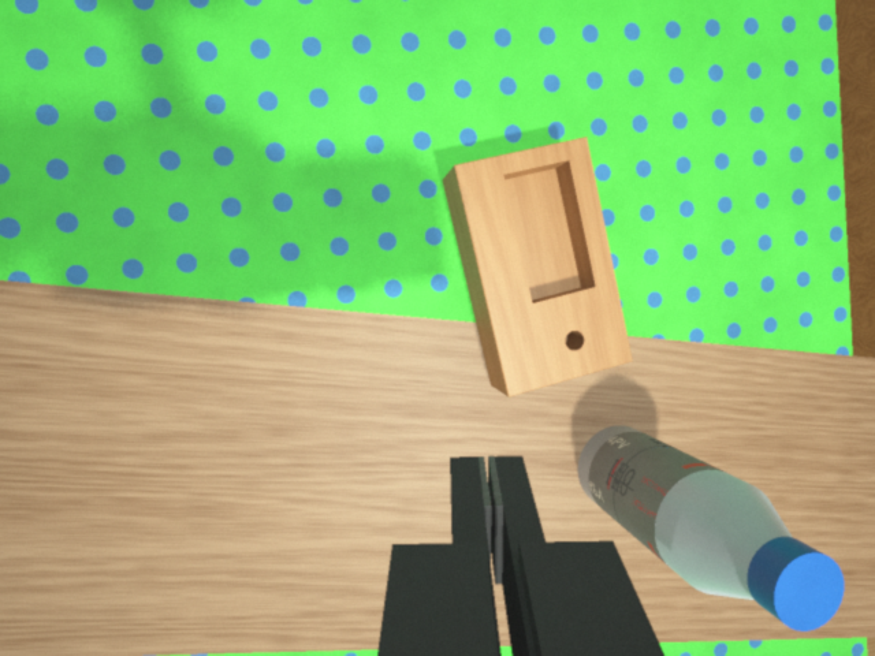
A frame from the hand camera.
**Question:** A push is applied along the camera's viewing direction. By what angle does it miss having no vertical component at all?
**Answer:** 80 deg

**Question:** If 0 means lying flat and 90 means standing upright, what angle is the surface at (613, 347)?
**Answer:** 0 deg

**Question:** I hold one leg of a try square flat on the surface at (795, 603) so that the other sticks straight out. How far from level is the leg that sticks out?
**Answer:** 90 deg

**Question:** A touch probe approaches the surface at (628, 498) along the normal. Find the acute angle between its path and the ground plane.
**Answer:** 0 deg

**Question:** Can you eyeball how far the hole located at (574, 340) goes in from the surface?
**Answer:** 22 mm

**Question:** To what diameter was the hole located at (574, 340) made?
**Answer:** 11 mm

